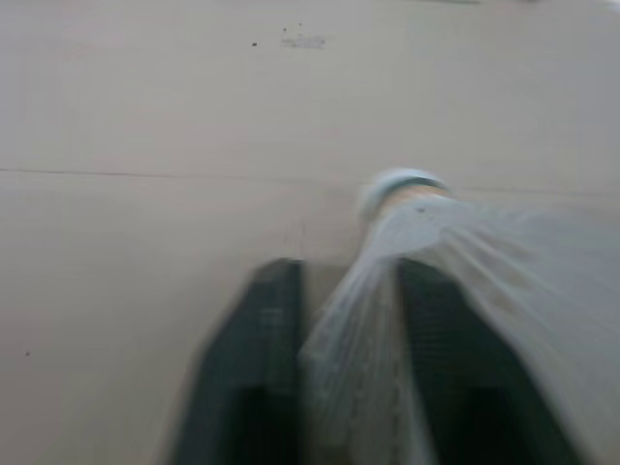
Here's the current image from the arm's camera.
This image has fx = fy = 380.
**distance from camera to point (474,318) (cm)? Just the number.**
7.2

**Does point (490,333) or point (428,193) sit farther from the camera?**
point (428,193)

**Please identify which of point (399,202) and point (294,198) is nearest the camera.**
point (399,202)

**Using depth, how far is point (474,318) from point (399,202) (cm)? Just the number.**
5.4

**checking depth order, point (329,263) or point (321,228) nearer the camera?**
point (329,263)

